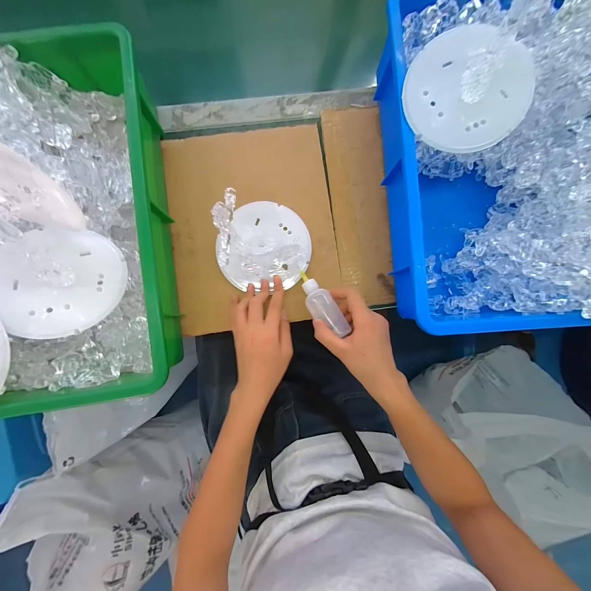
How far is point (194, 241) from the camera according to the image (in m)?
0.368

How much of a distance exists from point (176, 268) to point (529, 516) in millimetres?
1319

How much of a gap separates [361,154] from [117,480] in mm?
920

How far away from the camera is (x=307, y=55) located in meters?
1.317

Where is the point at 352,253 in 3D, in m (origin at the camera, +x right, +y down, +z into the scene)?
(0.083, -0.061, 0.371)

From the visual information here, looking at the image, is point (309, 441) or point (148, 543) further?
point (148, 543)

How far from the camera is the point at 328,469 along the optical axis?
356 mm

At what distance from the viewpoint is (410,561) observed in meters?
0.216

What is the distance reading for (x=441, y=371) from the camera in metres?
0.780

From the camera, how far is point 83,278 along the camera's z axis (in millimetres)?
291

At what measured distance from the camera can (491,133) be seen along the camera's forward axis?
0.281 m

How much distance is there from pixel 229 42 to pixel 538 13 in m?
1.517

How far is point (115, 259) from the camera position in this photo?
1.018 feet

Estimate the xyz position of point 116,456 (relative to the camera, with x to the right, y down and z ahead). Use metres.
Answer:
(-0.467, 0.419, 0.667)

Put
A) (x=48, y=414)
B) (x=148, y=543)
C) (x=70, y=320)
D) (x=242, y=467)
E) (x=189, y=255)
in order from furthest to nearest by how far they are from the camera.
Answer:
(x=148, y=543) → (x=48, y=414) → (x=189, y=255) → (x=242, y=467) → (x=70, y=320)

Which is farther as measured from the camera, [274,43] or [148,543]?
[274,43]

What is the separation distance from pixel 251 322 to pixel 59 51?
0.395 metres

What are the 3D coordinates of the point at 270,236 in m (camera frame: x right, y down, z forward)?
(-0.035, -0.082, 0.359)

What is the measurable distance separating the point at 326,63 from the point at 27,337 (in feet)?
2.920

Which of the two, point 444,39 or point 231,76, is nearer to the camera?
point 444,39

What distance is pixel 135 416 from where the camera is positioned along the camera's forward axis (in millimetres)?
646

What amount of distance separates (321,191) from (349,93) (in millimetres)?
167

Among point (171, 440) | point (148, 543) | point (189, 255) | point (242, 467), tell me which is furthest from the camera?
point (171, 440)
